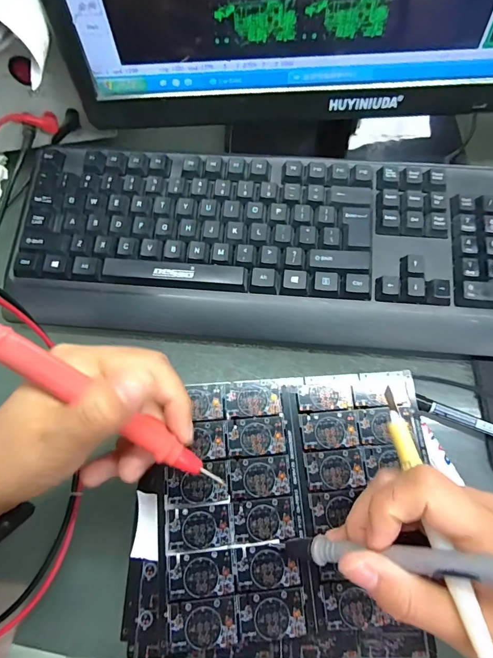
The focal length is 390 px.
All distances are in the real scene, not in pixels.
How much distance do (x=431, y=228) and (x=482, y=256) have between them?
0.146 feet

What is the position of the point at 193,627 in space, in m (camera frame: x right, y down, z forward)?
(-0.028, 0.160, 0.199)

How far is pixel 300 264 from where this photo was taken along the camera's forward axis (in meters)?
0.306

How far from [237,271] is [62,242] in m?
0.146

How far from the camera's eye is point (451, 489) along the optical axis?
0.158 meters

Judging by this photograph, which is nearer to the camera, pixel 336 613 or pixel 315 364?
pixel 336 613

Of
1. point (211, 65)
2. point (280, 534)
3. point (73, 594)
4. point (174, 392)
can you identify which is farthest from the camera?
point (211, 65)

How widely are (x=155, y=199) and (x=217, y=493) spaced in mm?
238

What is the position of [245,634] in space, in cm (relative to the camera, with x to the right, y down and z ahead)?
(0.0, 16.4, 19.9)

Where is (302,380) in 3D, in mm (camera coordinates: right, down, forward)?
(37, 34, 253)

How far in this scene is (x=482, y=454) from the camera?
0.893ft

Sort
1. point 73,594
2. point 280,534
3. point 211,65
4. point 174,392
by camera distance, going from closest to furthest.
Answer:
1. point 174,392
2. point 280,534
3. point 73,594
4. point 211,65

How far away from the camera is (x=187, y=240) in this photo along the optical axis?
1.051ft

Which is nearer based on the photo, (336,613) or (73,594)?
(336,613)

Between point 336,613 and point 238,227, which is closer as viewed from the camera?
point 336,613

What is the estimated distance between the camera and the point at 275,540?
0.217 metres

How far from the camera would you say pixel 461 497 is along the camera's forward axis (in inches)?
6.21

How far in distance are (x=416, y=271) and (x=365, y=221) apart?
57 mm

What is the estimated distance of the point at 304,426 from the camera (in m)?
0.242

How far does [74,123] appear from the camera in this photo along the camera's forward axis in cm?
37.5

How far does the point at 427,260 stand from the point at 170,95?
0.241m

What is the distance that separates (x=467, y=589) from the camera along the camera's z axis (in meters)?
0.155

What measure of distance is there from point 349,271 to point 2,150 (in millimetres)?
358
